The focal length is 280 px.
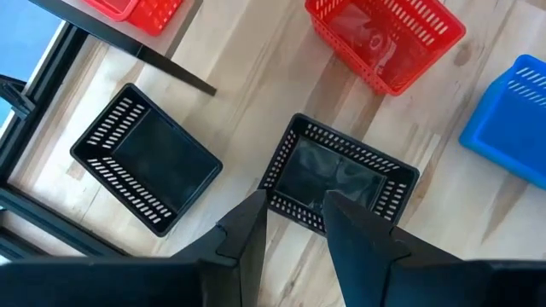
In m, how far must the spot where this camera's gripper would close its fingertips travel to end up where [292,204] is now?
0.255

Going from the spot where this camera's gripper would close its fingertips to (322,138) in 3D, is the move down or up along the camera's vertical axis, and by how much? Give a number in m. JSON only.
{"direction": "up", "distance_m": 0.041}

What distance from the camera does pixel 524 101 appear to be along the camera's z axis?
353 mm

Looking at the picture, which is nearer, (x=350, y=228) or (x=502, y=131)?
(x=350, y=228)

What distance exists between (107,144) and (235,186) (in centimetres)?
17.8

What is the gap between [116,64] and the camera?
387mm

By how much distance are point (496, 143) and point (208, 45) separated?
1.330 ft

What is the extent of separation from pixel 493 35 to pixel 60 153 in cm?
61.6

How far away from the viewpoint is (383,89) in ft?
1.067

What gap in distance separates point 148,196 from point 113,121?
106 millimetres

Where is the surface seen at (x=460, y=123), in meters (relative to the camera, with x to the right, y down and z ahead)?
(0.246, -0.044, 0.363)

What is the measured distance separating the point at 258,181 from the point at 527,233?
35.5cm

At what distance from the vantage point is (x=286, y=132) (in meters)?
0.316

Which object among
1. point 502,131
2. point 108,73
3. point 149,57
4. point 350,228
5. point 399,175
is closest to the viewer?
point 350,228

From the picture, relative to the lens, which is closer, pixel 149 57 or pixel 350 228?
pixel 350 228

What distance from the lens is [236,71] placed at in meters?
0.380

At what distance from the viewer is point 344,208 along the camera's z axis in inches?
3.44

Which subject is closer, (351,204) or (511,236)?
(351,204)

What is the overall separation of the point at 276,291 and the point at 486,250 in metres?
0.280

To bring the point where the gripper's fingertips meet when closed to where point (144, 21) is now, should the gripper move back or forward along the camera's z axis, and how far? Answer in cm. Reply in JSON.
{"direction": "forward", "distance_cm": 9.4}

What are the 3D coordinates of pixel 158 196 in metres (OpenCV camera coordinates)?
(-0.159, 0.055, 0.376)

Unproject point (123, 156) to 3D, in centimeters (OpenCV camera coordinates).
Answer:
(-20.9, 0.1, 37.9)

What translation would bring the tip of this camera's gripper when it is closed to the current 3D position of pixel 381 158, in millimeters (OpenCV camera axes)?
(113, -17, 209)

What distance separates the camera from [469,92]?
36.4 cm

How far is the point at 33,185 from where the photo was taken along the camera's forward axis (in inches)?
15.16

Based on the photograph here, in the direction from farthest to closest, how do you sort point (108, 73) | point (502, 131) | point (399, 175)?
1. point (108, 73)
2. point (502, 131)
3. point (399, 175)

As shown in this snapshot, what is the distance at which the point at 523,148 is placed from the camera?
1.159 feet
